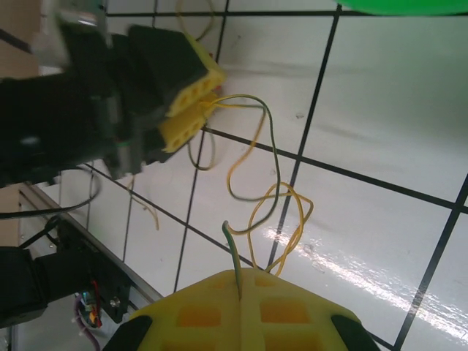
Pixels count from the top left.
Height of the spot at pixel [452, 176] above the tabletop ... 0 millimeters
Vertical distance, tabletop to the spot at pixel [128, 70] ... 101 millimeters
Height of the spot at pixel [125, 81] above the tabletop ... 106 millimeters
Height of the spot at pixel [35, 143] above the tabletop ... 145 millimeters
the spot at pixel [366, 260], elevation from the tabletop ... 0 millimeters
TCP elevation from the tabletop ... 129 millimeters
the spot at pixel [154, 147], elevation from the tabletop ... 70 millimeters
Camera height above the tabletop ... 201 millimeters
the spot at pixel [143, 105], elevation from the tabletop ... 102 millimeters
